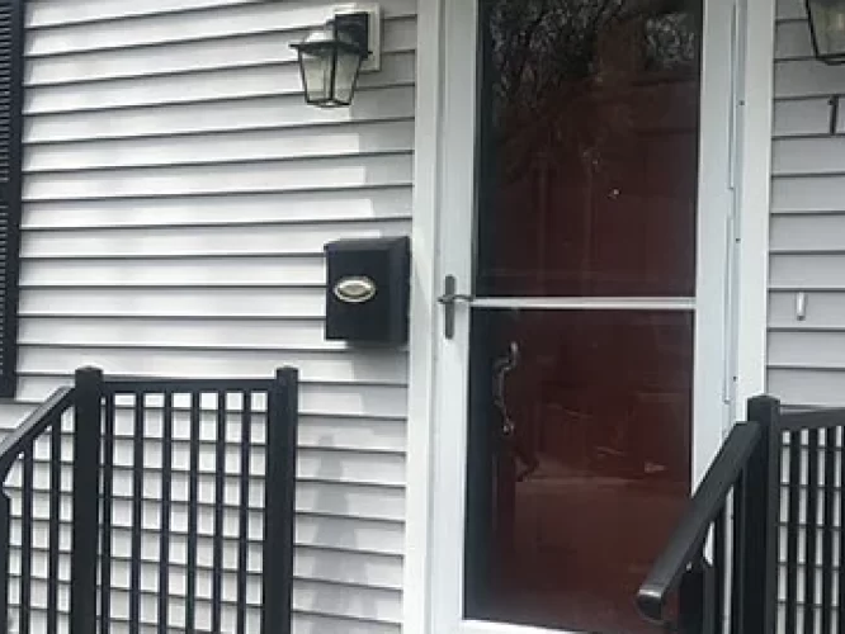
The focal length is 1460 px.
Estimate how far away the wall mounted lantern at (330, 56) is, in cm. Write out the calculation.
Edges: (336, 8), (336, 108)
Real span ~ 24.6 cm
Span in the image = 108 - 8 = 100 px
Distance from the camera = focal length * real span / span in the image = 1460 * 24.6 / 100 = 359.2 cm
